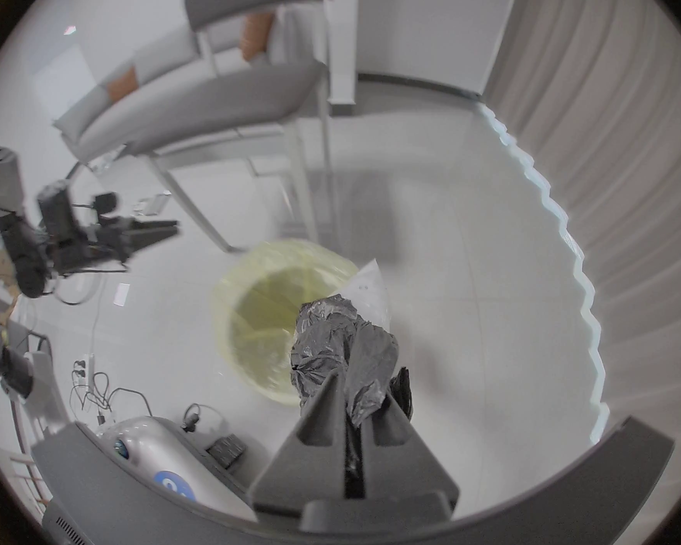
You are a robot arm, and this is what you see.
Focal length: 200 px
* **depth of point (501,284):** 56.7 centimetres
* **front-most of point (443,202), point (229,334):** Point (229,334)
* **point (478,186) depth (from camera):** 74.8 centimetres
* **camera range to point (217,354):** 51.7 centimetres
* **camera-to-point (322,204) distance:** 71.3 centimetres
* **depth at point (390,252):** 62.7 centimetres
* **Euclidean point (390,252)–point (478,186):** 58.2 centimetres
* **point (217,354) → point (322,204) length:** 60.7 centimetres
